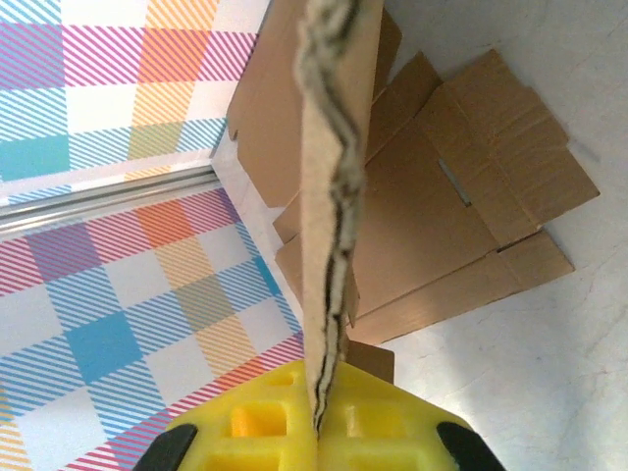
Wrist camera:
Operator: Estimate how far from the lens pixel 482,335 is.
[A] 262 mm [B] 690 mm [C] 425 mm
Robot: C
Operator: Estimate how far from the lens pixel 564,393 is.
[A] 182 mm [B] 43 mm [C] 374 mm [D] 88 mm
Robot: C
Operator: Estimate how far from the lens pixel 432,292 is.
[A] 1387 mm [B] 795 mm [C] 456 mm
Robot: C
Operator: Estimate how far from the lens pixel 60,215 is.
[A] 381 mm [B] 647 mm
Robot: B
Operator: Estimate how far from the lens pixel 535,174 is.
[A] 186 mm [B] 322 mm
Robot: B
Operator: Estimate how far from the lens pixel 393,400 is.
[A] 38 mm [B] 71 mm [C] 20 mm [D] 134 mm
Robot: B
